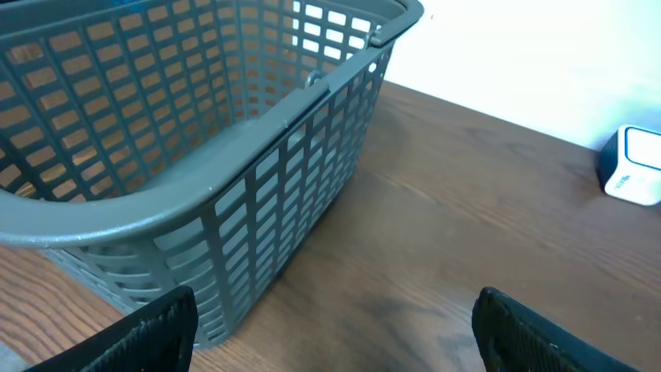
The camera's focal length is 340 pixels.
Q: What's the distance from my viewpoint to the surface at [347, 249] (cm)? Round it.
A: 46 cm
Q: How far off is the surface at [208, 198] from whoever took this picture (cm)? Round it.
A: 14 cm
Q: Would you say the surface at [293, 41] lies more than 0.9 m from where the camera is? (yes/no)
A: no
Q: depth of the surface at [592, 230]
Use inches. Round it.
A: 21 in
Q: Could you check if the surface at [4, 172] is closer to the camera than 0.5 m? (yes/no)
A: yes
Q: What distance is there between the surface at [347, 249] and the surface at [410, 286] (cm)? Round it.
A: 10 cm
